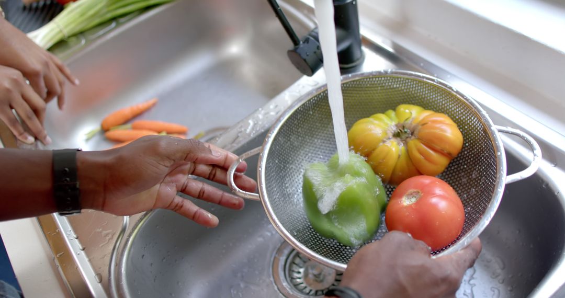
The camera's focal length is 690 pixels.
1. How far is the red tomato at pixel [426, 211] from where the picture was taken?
About 65.2 centimetres from the camera.
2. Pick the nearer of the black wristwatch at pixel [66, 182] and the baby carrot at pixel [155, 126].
The black wristwatch is the nearer one.
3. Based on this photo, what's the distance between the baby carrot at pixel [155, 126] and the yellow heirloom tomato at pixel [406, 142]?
Roughly 40.0 centimetres.
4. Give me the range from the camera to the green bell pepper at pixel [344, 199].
Somewhere near 69.1 centimetres.
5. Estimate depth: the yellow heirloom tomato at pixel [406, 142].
Roughly 72.2 centimetres from the viewpoint.
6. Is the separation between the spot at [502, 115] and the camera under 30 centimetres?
nope
